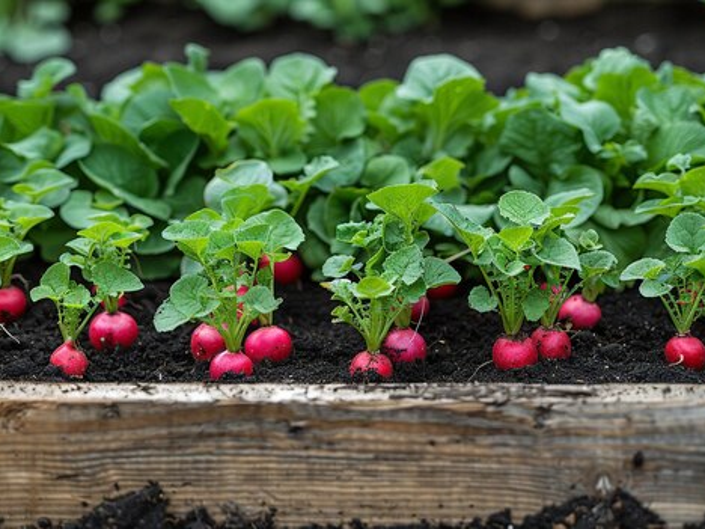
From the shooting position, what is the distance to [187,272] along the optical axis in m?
2.71

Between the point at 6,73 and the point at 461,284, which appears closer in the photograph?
the point at 461,284

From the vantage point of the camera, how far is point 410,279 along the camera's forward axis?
228 centimetres

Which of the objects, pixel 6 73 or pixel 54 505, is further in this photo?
pixel 6 73

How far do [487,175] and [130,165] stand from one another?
932 mm

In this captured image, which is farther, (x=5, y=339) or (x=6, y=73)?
(x=6, y=73)

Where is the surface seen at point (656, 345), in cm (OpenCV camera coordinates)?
(68, 18, 257)

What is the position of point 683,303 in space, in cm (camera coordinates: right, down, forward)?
(73, 9, 252)

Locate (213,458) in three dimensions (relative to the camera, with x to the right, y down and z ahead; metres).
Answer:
(-0.28, 0.39, 2.25)

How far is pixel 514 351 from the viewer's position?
2.42m

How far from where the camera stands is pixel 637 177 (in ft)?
9.47

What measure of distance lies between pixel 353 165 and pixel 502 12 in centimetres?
292

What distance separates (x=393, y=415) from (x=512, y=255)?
1.35 feet

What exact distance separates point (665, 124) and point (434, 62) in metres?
0.63

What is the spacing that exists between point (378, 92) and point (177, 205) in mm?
655

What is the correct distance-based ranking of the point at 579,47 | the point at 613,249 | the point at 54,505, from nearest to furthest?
1. the point at 54,505
2. the point at 613,249
3. the point at 579,47

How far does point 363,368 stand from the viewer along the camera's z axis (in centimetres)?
238

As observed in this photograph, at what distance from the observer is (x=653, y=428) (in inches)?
85.1

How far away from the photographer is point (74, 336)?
2470mm

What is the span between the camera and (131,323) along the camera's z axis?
2561mm

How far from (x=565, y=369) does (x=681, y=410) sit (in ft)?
1.01

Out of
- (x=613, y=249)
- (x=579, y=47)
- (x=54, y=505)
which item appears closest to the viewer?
(x=54, y=505)

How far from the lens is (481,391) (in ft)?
7.21
